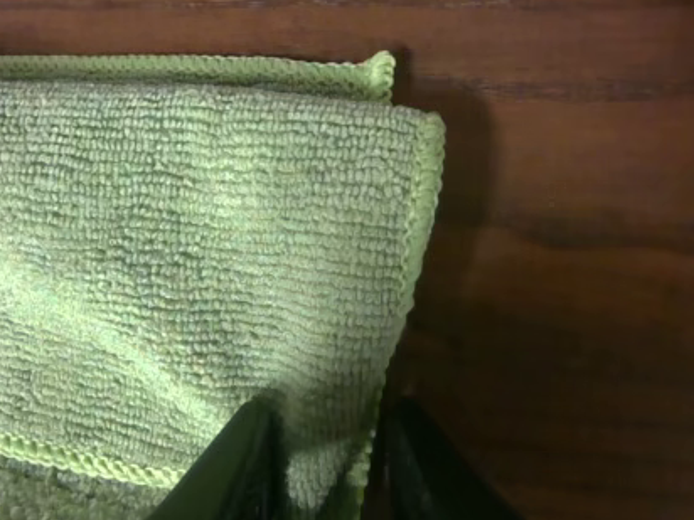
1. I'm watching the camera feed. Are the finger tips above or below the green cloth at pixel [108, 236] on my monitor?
below
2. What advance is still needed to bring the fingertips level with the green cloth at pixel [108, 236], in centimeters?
2 centimeters
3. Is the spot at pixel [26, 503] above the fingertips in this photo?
no
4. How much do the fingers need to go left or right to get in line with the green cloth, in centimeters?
4 centimeters to the left
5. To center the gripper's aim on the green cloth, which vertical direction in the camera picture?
up
